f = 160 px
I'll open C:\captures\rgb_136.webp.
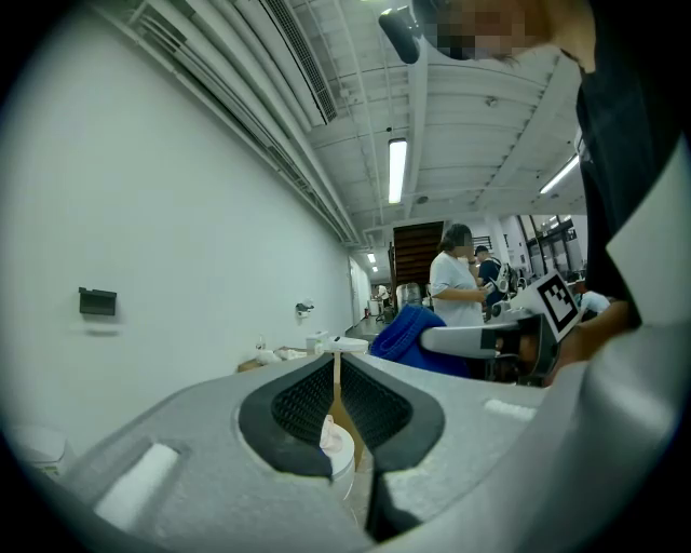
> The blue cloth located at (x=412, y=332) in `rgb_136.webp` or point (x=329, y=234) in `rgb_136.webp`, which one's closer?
the blue cloth located at (x=412, y=332) in `rgb_136.webp`
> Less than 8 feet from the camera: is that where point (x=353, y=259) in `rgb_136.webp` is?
no
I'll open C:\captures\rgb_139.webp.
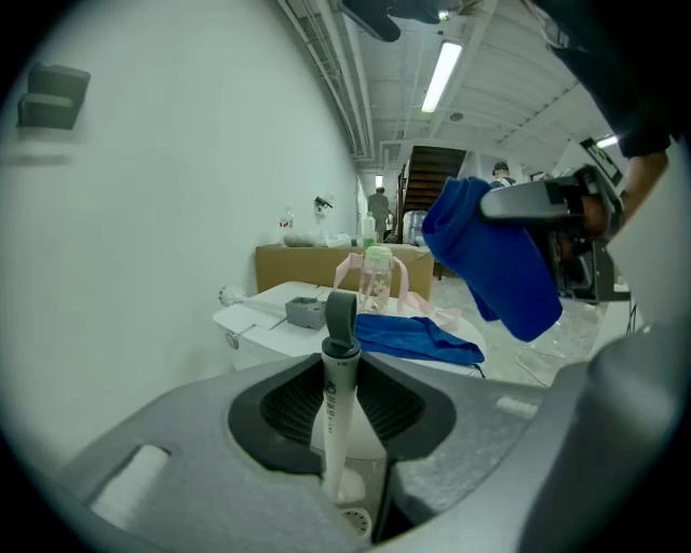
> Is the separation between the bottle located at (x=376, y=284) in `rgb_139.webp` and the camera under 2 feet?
yes
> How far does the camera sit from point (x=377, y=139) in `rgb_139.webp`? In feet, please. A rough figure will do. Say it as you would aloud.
ten feet
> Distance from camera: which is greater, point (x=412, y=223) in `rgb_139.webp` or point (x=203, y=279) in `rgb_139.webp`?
point (x=412, y=223) in `rgb_139.webp`
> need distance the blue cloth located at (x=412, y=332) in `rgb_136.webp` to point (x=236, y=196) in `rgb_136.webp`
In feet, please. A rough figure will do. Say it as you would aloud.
five feet
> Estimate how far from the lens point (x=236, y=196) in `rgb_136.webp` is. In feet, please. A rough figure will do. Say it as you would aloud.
four feet
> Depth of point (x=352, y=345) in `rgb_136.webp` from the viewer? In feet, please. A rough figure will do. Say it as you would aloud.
seven feet
